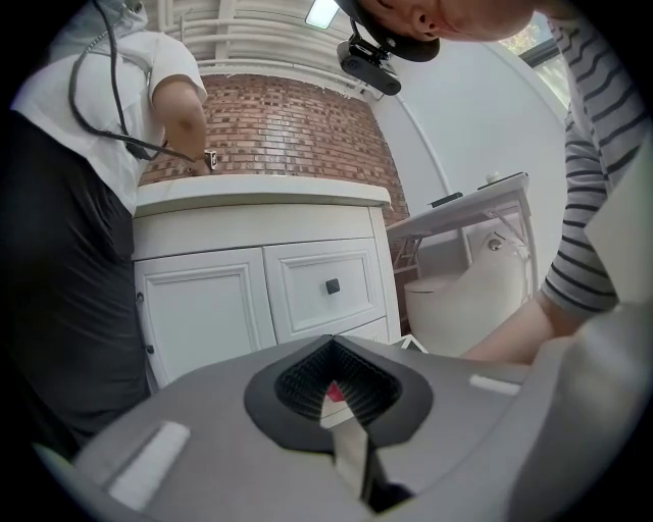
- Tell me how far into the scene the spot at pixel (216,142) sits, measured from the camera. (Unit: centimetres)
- 67.8 cm.
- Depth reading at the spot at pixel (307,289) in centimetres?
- 34.3 cm.
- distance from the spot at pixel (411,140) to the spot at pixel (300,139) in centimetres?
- 105.6 cm.
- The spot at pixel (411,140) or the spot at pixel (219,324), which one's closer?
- The spot at pixel (219,324).
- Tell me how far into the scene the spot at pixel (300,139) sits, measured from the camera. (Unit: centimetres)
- 90.0 cm.
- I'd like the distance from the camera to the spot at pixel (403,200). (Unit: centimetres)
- 127.3 cm.
